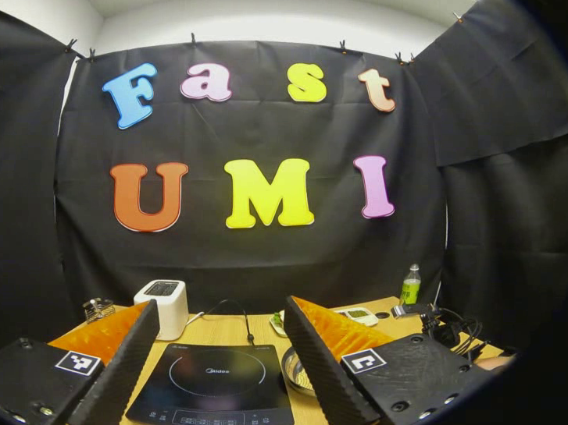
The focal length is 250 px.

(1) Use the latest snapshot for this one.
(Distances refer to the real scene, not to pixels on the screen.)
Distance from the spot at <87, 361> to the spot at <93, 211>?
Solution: Looks like 37.1in.
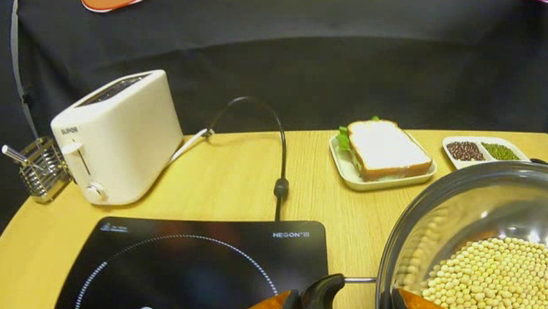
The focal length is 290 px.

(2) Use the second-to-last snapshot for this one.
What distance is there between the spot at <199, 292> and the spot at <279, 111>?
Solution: That's roughly 35.1in.
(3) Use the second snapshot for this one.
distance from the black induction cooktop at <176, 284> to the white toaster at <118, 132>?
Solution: Approximately 9.4in.
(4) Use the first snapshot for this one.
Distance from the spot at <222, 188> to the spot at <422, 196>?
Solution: approx 35.5in
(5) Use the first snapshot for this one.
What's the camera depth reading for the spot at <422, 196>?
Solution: Estimated at 41.2in.
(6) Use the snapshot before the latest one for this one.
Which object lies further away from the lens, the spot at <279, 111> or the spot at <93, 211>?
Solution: The spot at <279, 111> is further away.
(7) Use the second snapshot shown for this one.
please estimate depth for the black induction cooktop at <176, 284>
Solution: Roughly 7.7in from the viewpoint.
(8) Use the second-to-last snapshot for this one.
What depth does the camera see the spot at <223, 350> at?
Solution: Estimated at 18.9in.
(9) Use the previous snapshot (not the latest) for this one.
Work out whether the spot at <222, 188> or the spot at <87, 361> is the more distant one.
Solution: The spot at <222, 188> is farther.
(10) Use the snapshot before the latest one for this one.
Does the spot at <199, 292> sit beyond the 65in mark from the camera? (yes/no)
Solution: No
